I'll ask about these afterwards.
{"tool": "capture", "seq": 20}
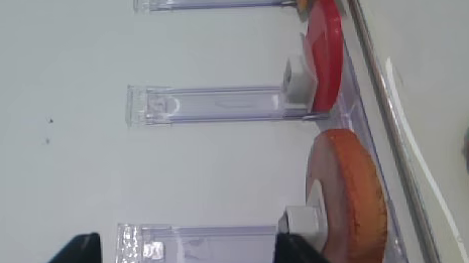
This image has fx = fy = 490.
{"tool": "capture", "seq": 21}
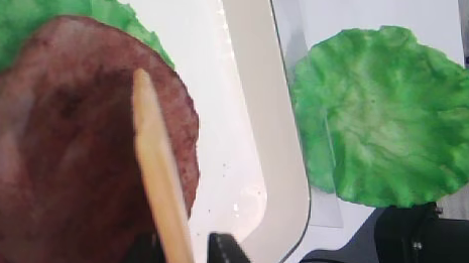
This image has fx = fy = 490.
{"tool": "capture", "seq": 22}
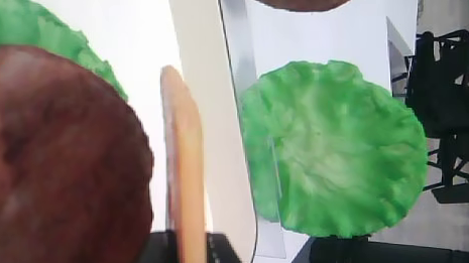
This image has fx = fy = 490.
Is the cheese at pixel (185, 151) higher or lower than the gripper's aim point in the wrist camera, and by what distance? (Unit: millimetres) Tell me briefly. Just 34 mm up.
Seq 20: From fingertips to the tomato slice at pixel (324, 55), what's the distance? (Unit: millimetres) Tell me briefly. Around 256 mm to the tomato slice at pixel (324, 55).
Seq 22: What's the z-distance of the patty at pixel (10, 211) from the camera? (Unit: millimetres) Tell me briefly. Depth: 126 mm.
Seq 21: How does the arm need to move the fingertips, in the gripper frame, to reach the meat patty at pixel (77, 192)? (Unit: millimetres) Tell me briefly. Estimate: 32 mm left, 3 mm up and 27 mm forward.
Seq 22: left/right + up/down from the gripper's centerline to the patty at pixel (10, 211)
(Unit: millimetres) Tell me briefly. 45 mm left and 7 mm up in the gripper frame.
